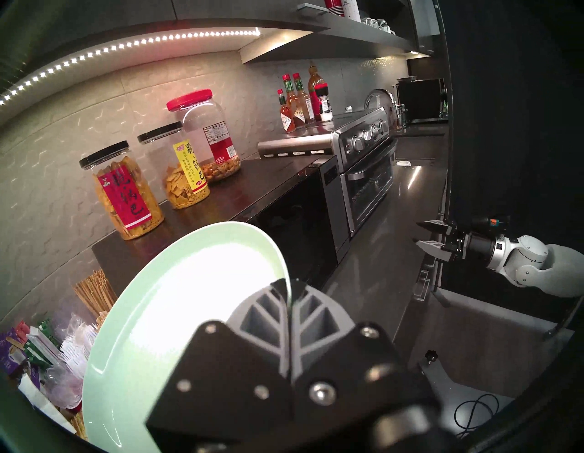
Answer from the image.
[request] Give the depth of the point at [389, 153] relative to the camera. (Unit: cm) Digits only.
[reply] 68.6
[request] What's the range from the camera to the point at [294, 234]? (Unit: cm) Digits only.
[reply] 44.7
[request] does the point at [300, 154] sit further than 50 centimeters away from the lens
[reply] yes
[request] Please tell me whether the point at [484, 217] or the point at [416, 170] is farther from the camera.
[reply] point at [416, 170]
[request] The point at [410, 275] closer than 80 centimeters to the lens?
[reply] yes
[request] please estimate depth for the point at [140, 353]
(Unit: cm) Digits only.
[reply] 16.5
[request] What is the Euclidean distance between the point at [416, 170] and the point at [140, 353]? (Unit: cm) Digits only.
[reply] 125.3
